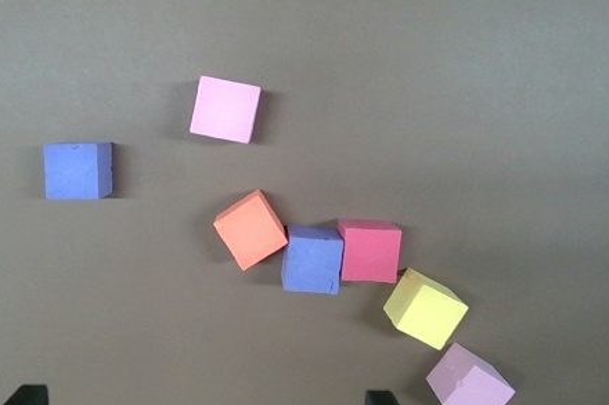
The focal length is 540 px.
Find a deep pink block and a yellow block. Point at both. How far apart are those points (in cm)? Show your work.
Deep pink block: pixel (373, 241), depth ≈ 57.8 cm
Yellow block: pixel (422, 307), depth ≈ 58.8 cm
Offset across the image ≈ 9.3 cm
Depth offset = 58.8 - 57.8 = 1.0 cm
Distance = √(offset across the image² + depth offset²) = √(9.3² + 1.0²) = 9.4 cm
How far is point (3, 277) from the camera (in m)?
0.66
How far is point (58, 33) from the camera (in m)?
0.60
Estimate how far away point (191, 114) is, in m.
0.62
